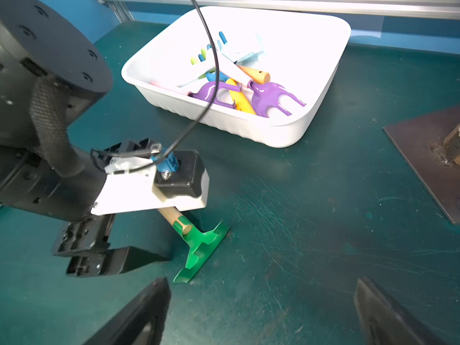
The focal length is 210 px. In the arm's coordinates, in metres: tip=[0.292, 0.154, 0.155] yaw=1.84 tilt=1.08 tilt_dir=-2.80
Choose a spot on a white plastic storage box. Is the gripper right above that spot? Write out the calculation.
White plastic storage box: pixel (302, 40)
Where the gripper would land: (277, 317)
Offset right in the picture: about 0.069 m
Offset up in the picture: about 0.413 m
Picture right, in the arm's axes = (cos(yaw), sin(yaw)) = (cos(1.84), sin(1.84)) = (-0.266, 0.964)
Picture up, in the arm's axes = (-sin(yaw), cos(yaw)) = (-0.964, -0.266)
Move = offset right * picture right + offset up * picture up = 0.069 * (-0.266, 0.964) + 0.413 * (-0.964, -0.266) = (-0.416, -0.043) m
Target = tip + move = (0.292, 0.154) + (-0.416, -0.043) = (-0.124, 0.111) m
Length of the move = sqrt((-0.416)^2 + (-0.043)^2) = 0.418 m
Lined up (within 0.02 m)? 0.418 >= 0.02, so no
